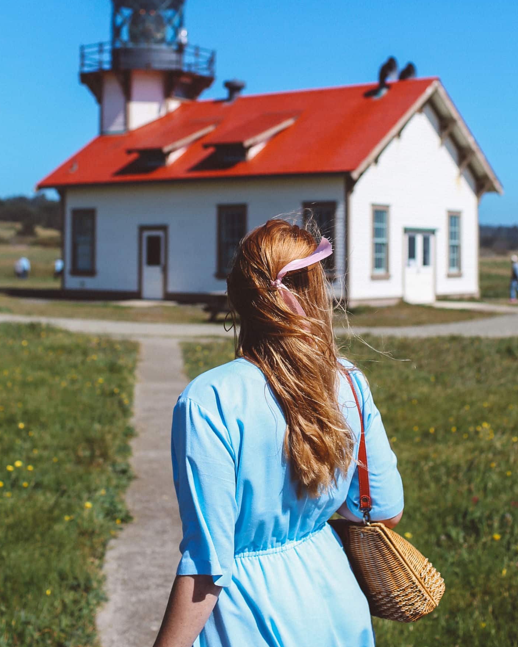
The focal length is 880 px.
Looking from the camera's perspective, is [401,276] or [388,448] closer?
[388,448]

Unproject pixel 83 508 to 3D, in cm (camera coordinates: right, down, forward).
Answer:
(-117, 123, 599)

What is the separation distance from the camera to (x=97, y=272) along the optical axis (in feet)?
100

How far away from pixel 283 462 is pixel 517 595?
301cm

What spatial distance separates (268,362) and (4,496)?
14.8 feet

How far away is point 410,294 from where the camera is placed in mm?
27315

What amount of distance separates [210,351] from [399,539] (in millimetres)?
12288

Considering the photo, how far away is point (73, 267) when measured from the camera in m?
31.5

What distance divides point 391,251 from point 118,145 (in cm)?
1134

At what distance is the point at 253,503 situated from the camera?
208 centimetres

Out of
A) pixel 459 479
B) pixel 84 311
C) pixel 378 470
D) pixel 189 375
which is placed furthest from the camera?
pixel 84 311

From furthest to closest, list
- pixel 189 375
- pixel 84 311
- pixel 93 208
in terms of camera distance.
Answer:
pixel 93 208 → pixel 84 311 → pixel 189 375

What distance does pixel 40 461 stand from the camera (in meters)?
7.08

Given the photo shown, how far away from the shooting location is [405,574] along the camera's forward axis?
2407 millimetres

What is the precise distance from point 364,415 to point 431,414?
678cm

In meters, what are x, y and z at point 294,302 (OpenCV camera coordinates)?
(0.09, -0.05, 2.17)

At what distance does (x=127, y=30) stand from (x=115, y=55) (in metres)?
1.30

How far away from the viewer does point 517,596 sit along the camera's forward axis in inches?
180

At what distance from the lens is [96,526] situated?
18.5ft

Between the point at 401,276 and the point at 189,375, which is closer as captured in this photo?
the point at 189,375

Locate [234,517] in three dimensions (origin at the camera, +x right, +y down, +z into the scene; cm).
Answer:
(-5, 44, 202)

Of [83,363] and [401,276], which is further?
[401,276]

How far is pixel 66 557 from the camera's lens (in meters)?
4.97
